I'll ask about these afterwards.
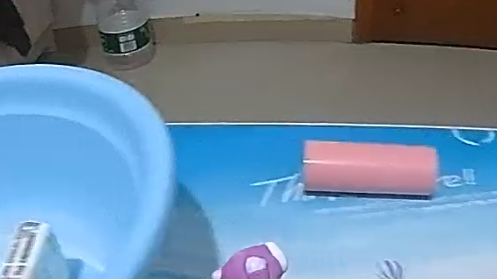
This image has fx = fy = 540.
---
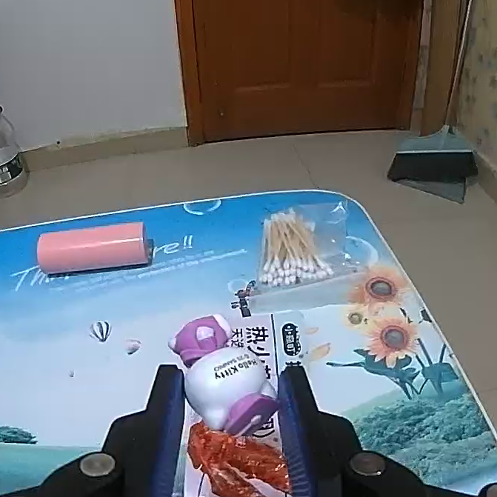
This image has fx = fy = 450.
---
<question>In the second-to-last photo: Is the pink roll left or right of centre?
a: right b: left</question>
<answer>a: right</answer>
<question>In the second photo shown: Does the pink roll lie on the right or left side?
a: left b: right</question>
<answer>a: left</answer>
